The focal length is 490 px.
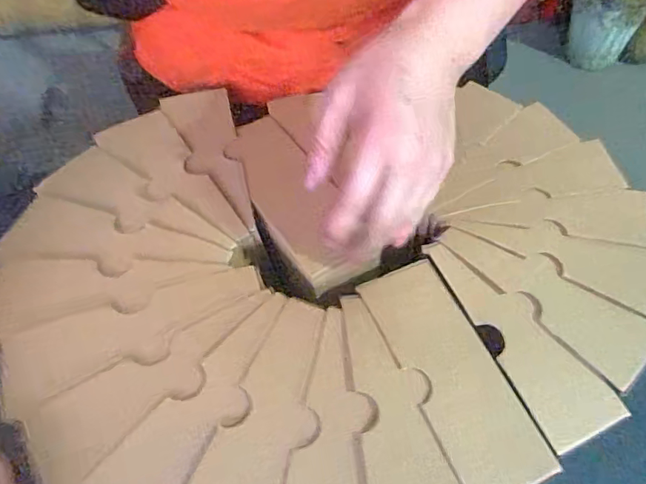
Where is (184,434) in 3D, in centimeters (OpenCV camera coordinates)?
(-7.8, 11.1, 28.6)

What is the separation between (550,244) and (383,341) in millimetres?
146

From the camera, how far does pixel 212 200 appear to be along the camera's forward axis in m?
0.387

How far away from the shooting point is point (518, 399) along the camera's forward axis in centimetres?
28.0

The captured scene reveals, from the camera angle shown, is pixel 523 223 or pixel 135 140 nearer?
pixel 523 223

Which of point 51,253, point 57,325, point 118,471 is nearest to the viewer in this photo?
point 118,471

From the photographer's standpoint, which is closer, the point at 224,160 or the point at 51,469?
the point at 51,469

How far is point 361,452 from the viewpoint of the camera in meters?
0.269

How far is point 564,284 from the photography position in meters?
0.320

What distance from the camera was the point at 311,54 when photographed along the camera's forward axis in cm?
43.6

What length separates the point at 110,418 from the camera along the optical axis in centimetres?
29.7

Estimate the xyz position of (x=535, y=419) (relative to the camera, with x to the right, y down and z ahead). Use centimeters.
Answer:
(12.8, 10.7, 27.2)

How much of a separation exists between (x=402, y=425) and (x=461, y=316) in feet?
0.278

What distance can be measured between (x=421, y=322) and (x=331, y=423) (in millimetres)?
88

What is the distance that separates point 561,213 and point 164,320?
0.961 ft

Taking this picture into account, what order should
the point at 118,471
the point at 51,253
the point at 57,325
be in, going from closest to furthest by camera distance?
the point at 118,471 → the point at 57,325 → the point at 51,253

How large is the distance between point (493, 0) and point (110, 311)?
11.97 inches

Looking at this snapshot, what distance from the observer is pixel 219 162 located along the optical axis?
1.343 ft

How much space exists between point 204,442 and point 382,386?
0.106 metres

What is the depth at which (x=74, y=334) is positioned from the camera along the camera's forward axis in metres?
0.327

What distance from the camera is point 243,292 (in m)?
0.341

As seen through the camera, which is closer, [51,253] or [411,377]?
[411,377]

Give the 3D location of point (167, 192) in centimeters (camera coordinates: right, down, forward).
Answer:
(-11.4, -3.5, 39.6)
